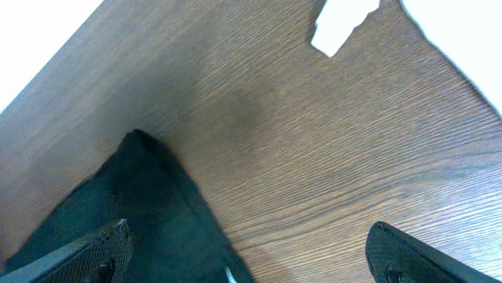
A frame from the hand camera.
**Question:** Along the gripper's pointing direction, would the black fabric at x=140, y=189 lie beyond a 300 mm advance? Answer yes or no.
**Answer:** no

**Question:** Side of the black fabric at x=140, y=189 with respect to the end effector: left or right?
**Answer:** left

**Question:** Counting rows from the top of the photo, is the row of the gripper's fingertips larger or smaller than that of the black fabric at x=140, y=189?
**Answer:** larger

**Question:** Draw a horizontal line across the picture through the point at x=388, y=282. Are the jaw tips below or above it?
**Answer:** above

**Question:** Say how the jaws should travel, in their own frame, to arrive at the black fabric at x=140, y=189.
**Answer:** left 150 mm, down 134 mm, forward 216 mm

